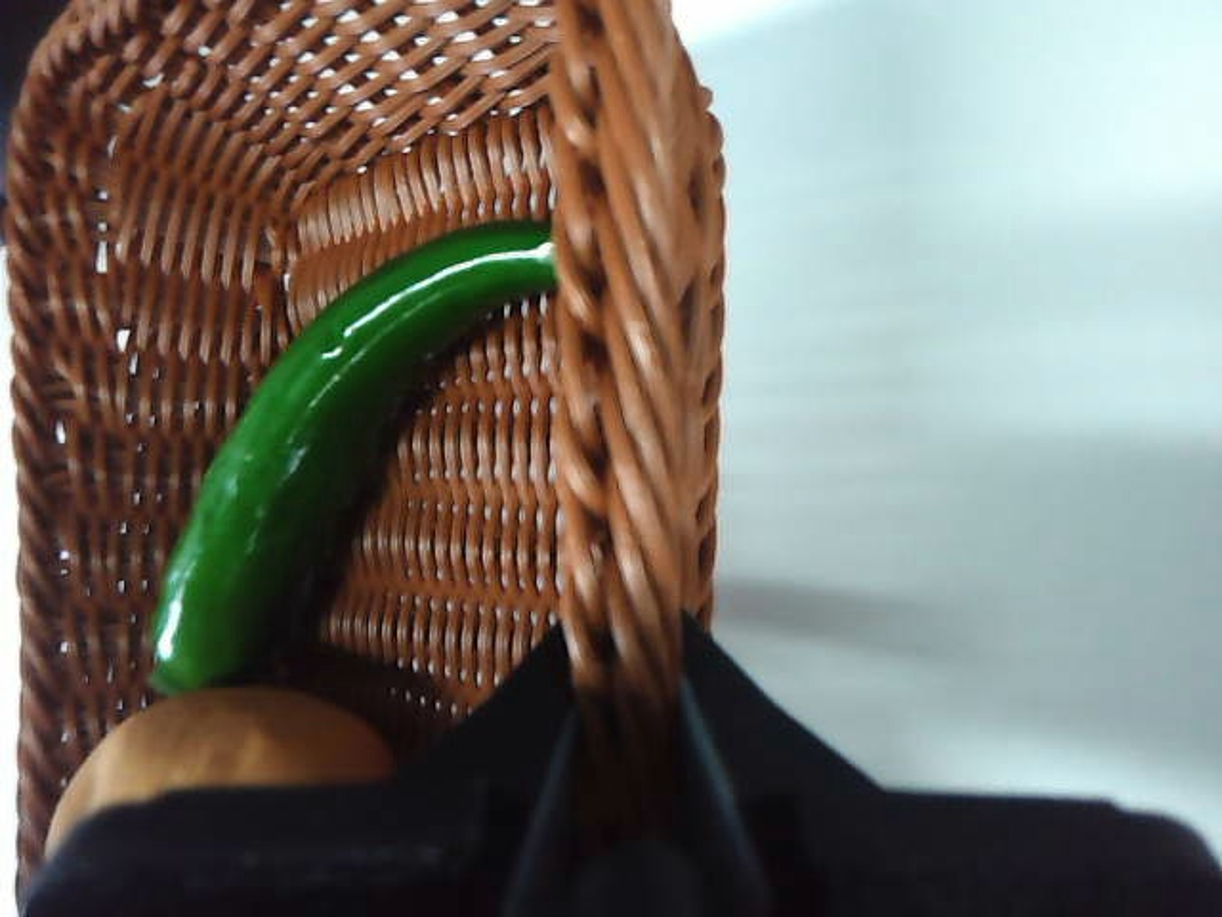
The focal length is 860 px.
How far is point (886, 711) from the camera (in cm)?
20.8
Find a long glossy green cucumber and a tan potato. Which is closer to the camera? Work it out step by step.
Long glossy green cucumber: at (327, 461), depth ≈ 19.3 cm
Tan potato: at (212, 755), depth ≈ 16.8 cm
Comparison: 16.8 < 19.3
Closer to the camera: tan potato
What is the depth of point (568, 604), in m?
0.10
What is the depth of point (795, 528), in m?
0.23
